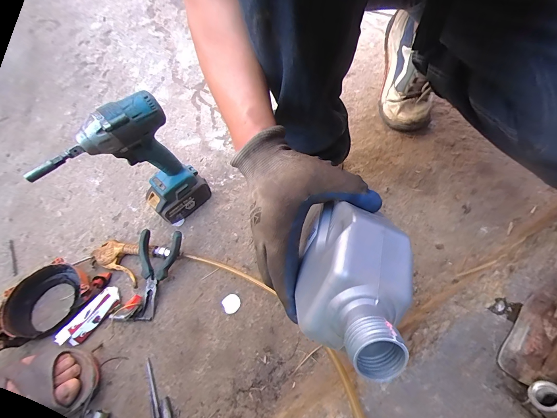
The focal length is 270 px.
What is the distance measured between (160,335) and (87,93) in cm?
88.3

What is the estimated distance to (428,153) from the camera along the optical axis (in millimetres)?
568

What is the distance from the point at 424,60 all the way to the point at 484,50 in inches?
5.35

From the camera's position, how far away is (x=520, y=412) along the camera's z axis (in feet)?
0.886

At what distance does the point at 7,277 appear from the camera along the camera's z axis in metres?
0.571

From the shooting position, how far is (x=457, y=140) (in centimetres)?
57.2

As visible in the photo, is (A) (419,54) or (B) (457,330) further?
(A) (419,54)

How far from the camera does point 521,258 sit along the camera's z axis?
35.9cm

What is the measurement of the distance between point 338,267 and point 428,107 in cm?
54.8

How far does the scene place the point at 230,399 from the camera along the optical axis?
0.406 m

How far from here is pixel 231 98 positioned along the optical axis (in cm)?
28.4

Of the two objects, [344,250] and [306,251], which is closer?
[344,250]

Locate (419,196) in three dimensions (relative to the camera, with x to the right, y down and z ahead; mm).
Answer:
(270, -23, 521)

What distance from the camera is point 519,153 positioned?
344 millimetres

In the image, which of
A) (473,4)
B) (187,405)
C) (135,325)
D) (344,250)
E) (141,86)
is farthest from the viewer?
(141,86)

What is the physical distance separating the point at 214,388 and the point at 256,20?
18.70 inches

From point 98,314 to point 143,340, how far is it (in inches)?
3.85

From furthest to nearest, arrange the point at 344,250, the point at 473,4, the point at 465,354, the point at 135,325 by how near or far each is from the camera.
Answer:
the point at 135,325
the point at 473,4
the point at 465,354
the point at 344,250

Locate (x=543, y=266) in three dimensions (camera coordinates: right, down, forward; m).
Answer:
(0.327, 0.070, 0.337)

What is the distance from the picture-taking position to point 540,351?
11.18 inches

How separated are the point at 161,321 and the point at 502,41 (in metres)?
0.645

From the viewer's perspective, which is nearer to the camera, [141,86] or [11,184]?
[11,184]

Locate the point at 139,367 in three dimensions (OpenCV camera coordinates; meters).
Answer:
(-0.226, 0.259, 0.446)
